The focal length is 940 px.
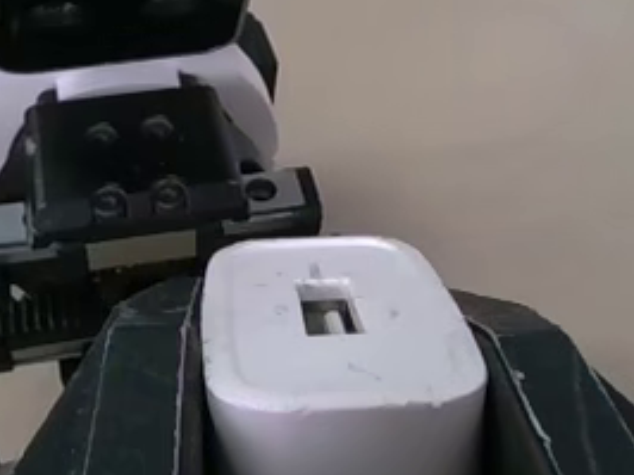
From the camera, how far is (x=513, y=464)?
0.226 ft

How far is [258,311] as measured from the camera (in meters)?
0.080

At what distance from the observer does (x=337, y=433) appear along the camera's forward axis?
0.069 m

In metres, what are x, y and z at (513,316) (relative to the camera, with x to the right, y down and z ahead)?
(0.017, 0.007, 0.083)

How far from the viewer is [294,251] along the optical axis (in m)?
0.089

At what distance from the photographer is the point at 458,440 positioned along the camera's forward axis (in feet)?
0.233

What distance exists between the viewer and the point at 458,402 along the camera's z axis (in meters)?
0.070

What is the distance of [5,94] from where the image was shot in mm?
177

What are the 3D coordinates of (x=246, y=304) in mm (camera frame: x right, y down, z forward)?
(-6, 6, 81)

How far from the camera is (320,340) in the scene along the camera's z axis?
0.076m

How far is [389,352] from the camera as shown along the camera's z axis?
0.075m
